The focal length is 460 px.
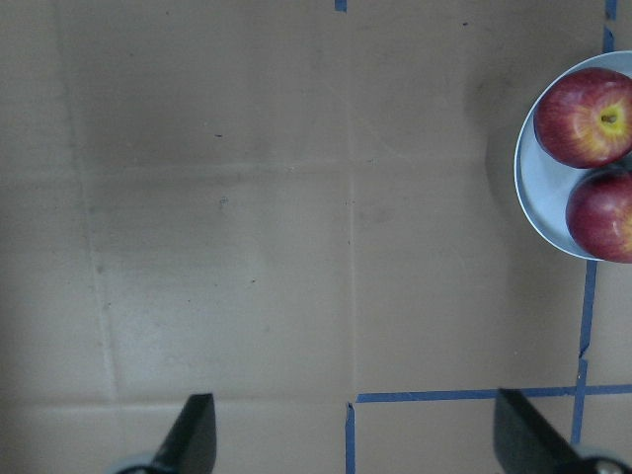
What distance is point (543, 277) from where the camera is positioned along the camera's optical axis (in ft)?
1.437

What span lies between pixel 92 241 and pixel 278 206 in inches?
7.07

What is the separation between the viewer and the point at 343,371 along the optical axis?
45.8cm

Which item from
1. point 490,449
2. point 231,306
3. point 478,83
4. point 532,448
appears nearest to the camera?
point 532,448

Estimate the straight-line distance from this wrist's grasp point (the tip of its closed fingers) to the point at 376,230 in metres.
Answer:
0.281

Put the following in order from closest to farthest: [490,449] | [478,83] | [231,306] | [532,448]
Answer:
[532,448] → [478,83] → [231,306] → [490,449]

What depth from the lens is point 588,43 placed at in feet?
1.304

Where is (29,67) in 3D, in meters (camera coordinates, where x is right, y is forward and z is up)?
(-0.255, 0.403, 0.151)

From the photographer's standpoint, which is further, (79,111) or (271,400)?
(271,400)

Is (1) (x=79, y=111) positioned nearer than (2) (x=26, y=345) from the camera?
Yes

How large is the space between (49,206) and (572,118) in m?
0.454

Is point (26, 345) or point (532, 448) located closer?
point (532, 448)

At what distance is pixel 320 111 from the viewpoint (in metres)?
0.410

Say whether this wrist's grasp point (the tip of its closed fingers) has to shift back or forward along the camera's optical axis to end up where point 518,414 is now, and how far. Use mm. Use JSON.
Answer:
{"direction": "back", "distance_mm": 33}

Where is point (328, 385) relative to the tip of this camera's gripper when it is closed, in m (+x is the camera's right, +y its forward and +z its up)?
(-0.001, 0.300, -0.090)

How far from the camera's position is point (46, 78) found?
1.329 ft

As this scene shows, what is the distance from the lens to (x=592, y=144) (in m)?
0.346

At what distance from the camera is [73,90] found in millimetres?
407

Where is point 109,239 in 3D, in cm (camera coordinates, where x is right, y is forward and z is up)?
(-19.6, 43.2, -0.1)

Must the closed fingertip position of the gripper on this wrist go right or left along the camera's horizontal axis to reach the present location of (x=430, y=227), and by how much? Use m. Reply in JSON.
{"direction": "right", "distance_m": 0.093}

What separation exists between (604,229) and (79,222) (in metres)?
0.459

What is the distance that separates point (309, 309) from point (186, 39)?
26.9 cm

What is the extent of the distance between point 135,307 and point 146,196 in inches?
4.31

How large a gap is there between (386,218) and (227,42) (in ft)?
0.691

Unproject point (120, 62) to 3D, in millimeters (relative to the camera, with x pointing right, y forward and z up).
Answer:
(-173, 403, 155)

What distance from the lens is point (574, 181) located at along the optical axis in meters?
0.412

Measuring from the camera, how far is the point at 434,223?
42.9 cm
